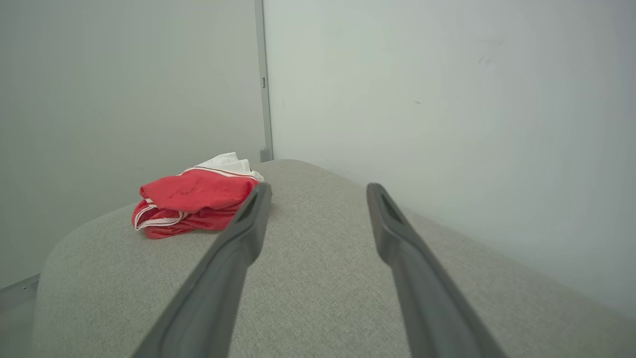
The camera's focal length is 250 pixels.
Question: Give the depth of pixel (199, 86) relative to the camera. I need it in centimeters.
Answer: It's 77 centimeters away.

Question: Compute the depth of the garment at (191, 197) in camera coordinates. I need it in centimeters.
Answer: 33 centimeters.

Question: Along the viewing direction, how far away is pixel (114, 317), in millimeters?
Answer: 246 millimeters from the camera.

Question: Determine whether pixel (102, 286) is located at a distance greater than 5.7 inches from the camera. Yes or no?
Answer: yes

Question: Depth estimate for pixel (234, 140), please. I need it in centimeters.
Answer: Roughly 92 centimeters from the viewpoint.

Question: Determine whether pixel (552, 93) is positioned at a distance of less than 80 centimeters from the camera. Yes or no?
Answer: yes

